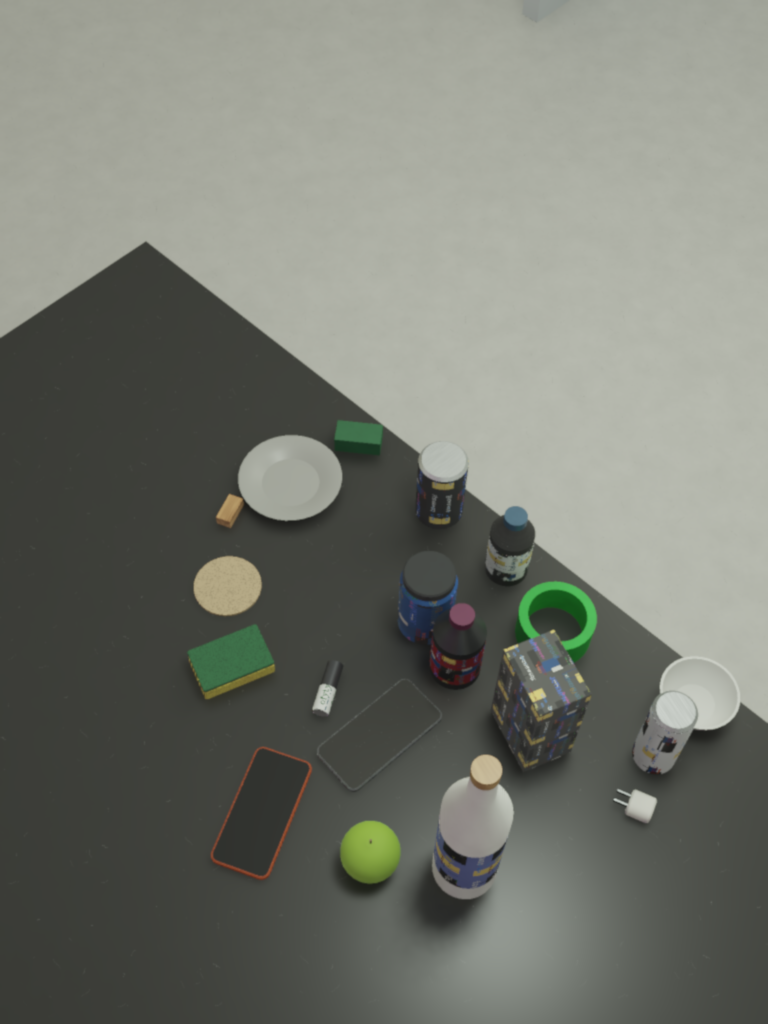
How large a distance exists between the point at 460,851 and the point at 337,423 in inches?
27.15

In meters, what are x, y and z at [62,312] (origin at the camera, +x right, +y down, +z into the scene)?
(-0.494, -0.307, 1.937)

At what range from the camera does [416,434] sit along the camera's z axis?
2.777 m

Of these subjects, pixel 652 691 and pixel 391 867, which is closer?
pixel 391 867

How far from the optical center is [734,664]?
2.481 metres

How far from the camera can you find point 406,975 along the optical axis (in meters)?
1.406

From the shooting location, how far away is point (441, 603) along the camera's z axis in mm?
1544

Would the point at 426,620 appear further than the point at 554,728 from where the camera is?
Yes

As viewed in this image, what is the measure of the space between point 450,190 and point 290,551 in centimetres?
175.7

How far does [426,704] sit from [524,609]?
0.175m

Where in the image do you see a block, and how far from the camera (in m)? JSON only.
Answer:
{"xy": [358, 437], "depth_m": 1.781}

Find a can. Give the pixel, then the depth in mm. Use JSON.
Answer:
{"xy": [441, 484], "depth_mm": 1637}

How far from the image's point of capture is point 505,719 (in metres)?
1.534

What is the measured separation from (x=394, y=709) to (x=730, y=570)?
1.249 metres

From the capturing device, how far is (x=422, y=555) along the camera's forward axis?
1.559m

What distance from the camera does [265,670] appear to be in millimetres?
1592

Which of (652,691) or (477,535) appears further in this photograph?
(477,535)

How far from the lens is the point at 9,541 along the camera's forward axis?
170.9 centimetres

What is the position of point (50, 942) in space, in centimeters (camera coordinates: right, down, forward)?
(-37.6, 48.5, 141.9)
